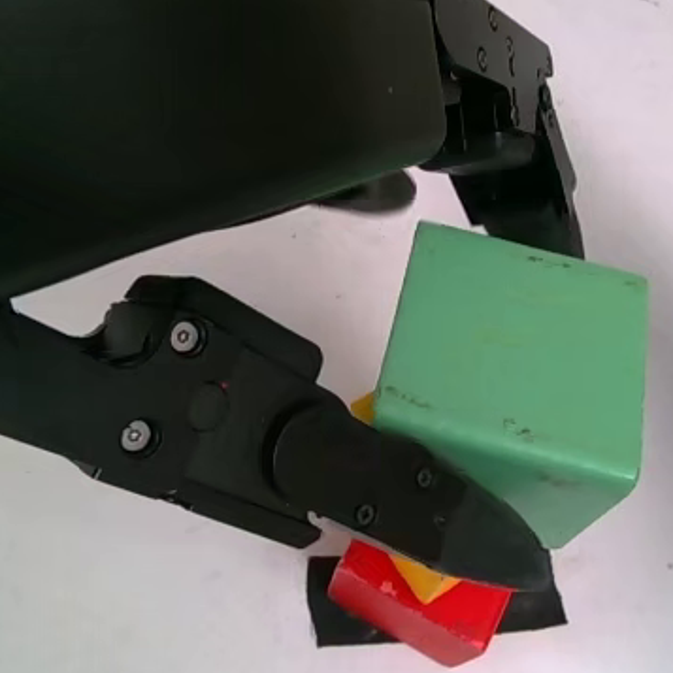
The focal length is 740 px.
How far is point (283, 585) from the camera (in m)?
0.240
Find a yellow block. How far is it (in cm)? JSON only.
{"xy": [425, 589], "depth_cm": 19.0}
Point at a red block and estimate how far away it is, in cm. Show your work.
Pixel: (449, 630)
Edges: (332, 579), (493, 633)
Apparent size = √((493 - 332)² + (633 - 579)²) = 170 px
True size ≈ 4.7 cm
Depth = focal length · true size / apparent size = 740 · 4.7 / 170 = 20.5 cm
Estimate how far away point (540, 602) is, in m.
0.247
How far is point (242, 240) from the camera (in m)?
0.291
